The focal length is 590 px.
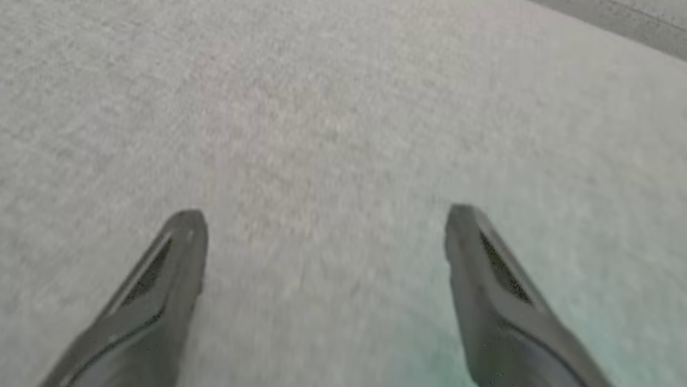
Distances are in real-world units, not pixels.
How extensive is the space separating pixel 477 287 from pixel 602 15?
0.376 meters

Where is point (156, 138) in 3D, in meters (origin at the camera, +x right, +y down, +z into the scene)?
(-0.041, -0.012, 0.127)

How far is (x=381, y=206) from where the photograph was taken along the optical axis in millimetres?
128

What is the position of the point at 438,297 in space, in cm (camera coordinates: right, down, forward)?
(1.8, 2.0, 11.4)

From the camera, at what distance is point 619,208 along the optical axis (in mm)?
149

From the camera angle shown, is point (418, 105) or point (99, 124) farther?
point (418, 105)

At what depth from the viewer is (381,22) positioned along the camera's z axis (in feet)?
0.636

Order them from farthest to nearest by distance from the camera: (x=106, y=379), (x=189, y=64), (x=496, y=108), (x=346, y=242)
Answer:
(x=496, y=108) → (x=189, y=64) → (x=346, y=242) → (x=106, y=379)

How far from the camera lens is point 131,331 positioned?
3.10 inches

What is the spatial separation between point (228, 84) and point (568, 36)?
0.481ft

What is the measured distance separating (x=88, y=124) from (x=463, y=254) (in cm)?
8.4

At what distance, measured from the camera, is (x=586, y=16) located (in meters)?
0.407

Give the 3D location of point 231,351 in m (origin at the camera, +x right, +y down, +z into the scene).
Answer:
(-0.018, 0.026, 0.097)

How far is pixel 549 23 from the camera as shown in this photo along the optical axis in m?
0.236

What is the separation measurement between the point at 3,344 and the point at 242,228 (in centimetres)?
4.5

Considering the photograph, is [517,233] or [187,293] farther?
[517,233]

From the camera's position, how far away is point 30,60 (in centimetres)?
13.6

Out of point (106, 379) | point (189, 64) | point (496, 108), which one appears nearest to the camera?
point (106, 379)

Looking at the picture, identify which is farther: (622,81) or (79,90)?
(622,81)

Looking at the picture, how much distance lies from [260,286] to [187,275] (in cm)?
1.6

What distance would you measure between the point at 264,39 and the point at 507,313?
0.112 meters

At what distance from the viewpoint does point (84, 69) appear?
0.138 metres

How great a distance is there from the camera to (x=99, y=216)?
0.109 metres
